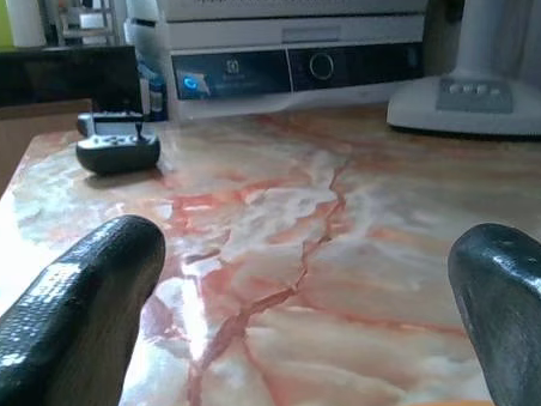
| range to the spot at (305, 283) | 277mm. |
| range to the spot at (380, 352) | 221mm. |
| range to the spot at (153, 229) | 104mm. |
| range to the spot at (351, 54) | 774mm. |
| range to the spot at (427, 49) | 834mm. |
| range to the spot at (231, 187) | 424mm. |
